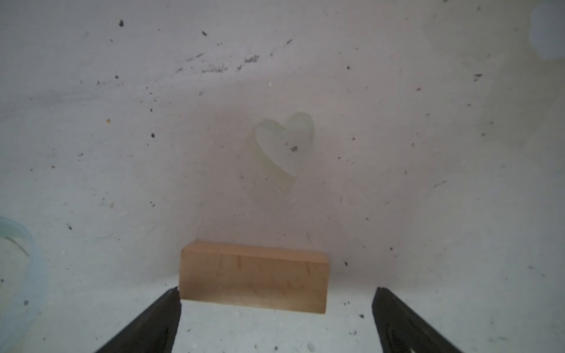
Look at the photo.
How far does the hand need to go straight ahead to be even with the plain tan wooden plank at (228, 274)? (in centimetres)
roughly 0.9 centimetres
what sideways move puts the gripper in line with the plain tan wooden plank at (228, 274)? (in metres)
left: 0.024 metres
